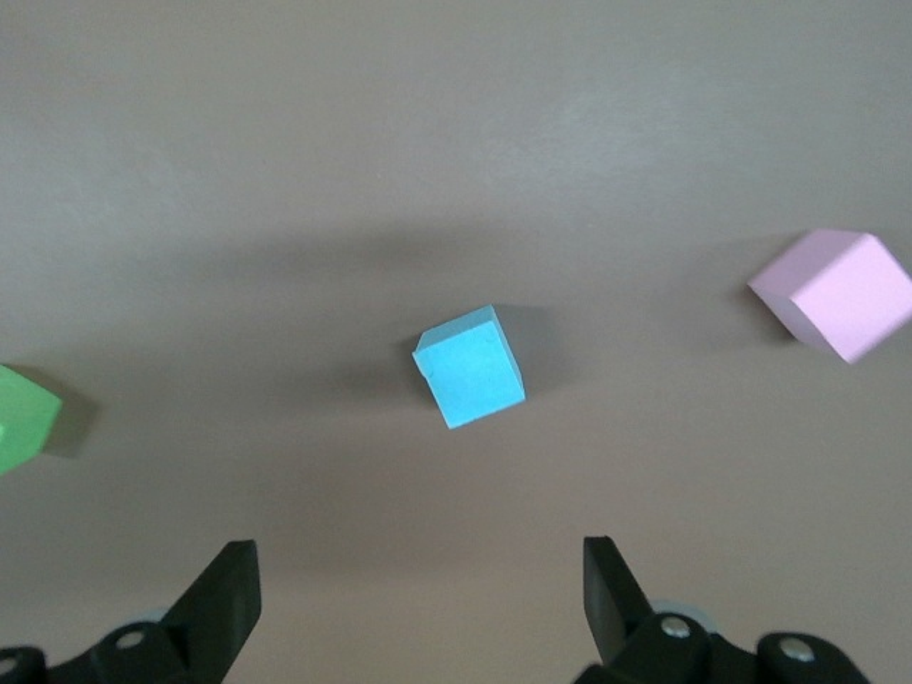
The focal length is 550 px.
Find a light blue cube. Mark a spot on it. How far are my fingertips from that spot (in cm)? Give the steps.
Where the fingertips would meet: pixel (423, 545), depth ≈ 16.4 cm
Light blue cube: pixel (470, 368), depth ≈ 37.6 cm
Ahead = object depth - fingertip depth = 37.6 - 16.4 = 21.2 cm
Right of the fingertips ≈ 1.9 cm
Down from the fingertips ≈ -4.3 cm
Straight-line distance = √(ahead² + right² + down²) = √(21.2² + 1.9² + (-4.3)²) = 21.7 cm
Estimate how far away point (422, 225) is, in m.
0.410
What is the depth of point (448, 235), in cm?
41.0
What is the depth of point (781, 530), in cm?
45.8
